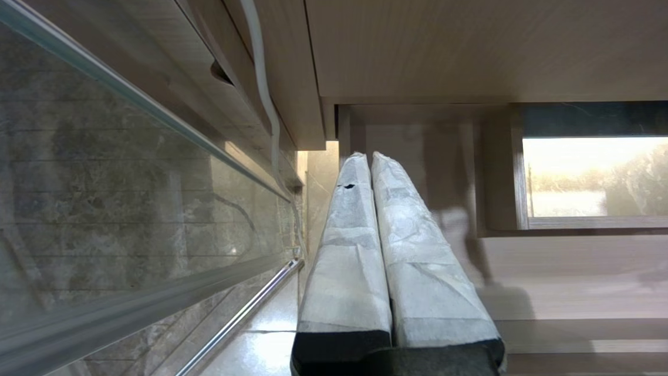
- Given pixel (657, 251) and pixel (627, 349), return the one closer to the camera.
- It's pixel (627, 349).
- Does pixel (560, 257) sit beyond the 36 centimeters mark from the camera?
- yep
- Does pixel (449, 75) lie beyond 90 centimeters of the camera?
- nope
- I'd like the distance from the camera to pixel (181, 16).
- The depth is 21.1 centimeters.
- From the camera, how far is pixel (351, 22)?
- Its depth is about 29.6 centimeters.
